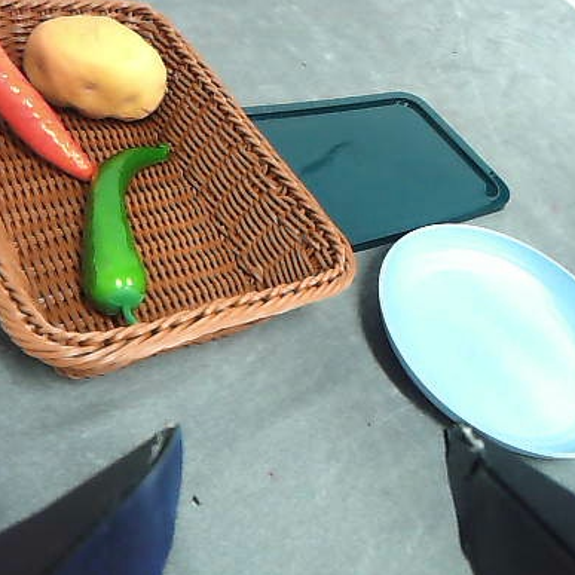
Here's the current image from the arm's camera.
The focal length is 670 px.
(1) Suppose the potato gets flicked horizontally so it crosses the whole picture before leaving. Does it go right or left? Answer in JSON.
Solution: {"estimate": "right"}
(2) Suppose the image were accidentally flipped left-to-right. On which side of centre would the potato then be, left or right? Answer in JSON.
Solution: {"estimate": "right"}
(3) From the viewpoint of someone looking back toward the camera, is the wicker basket near x=11, y=271 on their left or right? Answer in JSON.
Solution: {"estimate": "right"}
